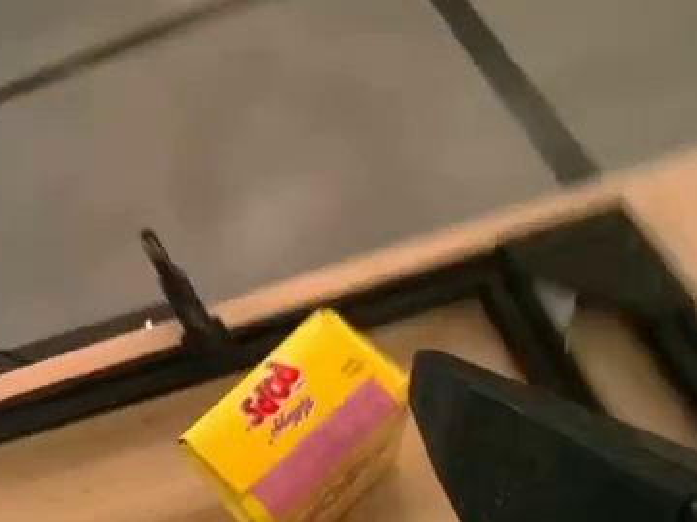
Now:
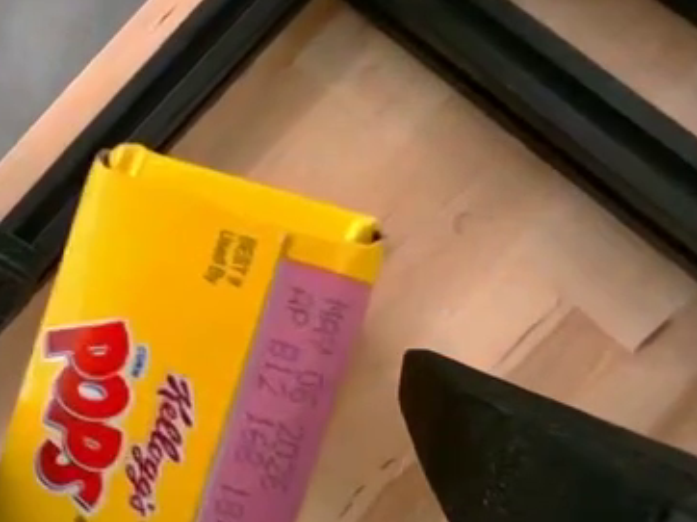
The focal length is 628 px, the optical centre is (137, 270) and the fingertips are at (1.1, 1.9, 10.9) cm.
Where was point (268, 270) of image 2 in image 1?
[363, 378]
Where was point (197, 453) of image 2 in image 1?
[305, 427]
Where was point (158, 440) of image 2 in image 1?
[292, 415]
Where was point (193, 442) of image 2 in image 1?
[305, 422]
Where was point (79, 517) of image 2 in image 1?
[248, 428]
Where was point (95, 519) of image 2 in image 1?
[254, 431]
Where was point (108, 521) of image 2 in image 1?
[259, 433]
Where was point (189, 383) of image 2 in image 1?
[315, 402]
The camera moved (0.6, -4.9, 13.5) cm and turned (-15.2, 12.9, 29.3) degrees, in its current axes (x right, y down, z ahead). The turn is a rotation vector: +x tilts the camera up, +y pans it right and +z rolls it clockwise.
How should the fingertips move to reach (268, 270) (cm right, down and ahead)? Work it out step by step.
In image 1: (363, 378)
Lens distortion: small
With the camera's turn undone = (363, 378) rotated by (15.2, -12.9, -29.3) degrees = (201, 131)
Disparity in y = 131 - 270 = -139 px
Pixels from centre = 131 - 270 = -139 px
Depth = (focal length · move down - pixels from centre · move ahead) / disparity = (628 · (-4.9) - (-139) · 13.5) / (-139) = (-3077.2 - (-1876.5)) / (-139) = -1200.7 / (-139) = 8.6 cm
Right of the camera = (x - centre x) · depth / focal length = (268 - 137) · 8.6 / 628 = 1.8 cm
Down from the camera = (y - centre y) · depth / focal length = (270 - 270) · 8.6 / 628 = 0.0 cm
Offset = (right, down, depth) - fingertips = (1.8, 0.0, 8.6) - (1.1, 1.9, 10.9) = (0.7, -1.9, -2.3) cm
Between the fingers? no
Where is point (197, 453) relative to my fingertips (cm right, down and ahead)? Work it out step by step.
In image 1: (305, 427)
Lens distortion: small
With the camera's turn undone = (305, 427) rotated by (15.2, -12.9, -29.3) degrees = (174, 199)
Disparity in y = 199 - 453 = -254 px
Pixels from centre = 199 - 270 = -71 px
Depth = (focal length · move down - pixels from centre · move ahead) / disparity = (628 · (-4.9) - (-71) · 13.5) / (-254) = (-3077.2 - (-958.5)) / (-254) = -2118.7 / (-254) = 8.3 cm
Right of the camera = (x - centre x) · depth / focal length = (197 - 137) · 8.3 / 628 = 0.8 cm
Down from the camera = (y - centre y) · depth / focal length = (453 - 270) · 8.3 / 628 = 2.4 cm
Offset = (right, down, depth) - fingertips = (0.8, 2.4, 8.3) - (1.1, 1.9, 10.9) = (-0.3, 0.5, -2.6) cm
Between the fingers? maybe
